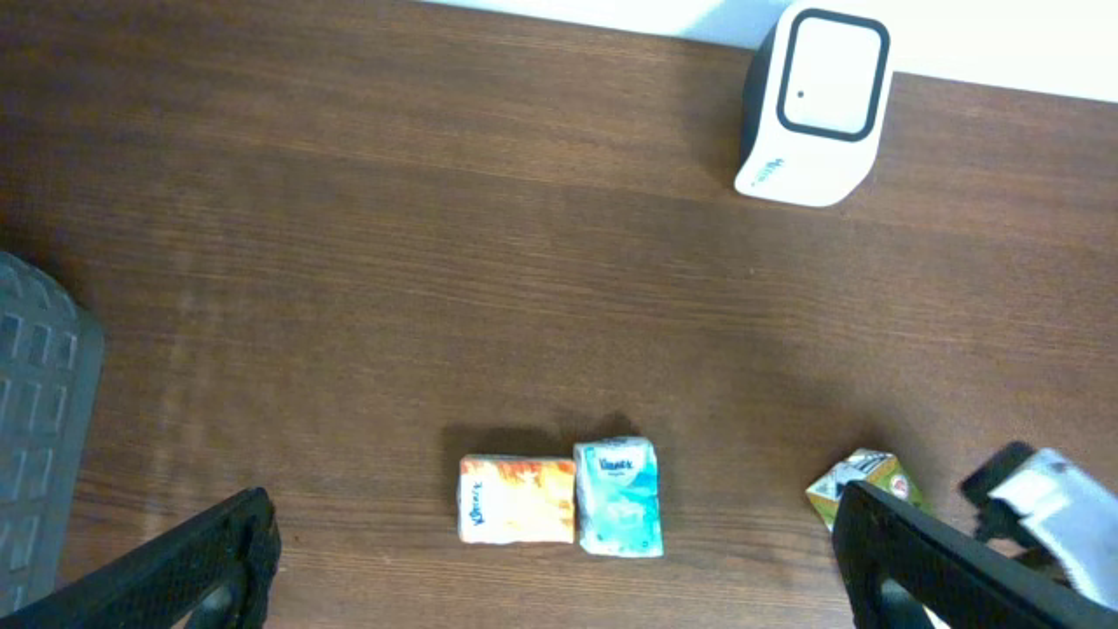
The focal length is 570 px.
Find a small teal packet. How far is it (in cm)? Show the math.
Position in the image: (615, 462)
Edge pixels: (616, 439), (621, 556)
Apparent span = sqrt((621 - 616)^2 + (556 - 439)^2) = 117 px
True span ≈ 7.3 cm
Depth = focal length * true span / apparent span = 570 * 7.3 / 117 = 35.6 cm
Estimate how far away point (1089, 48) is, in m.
0.461
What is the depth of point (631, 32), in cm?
48.6
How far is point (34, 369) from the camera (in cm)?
30.9
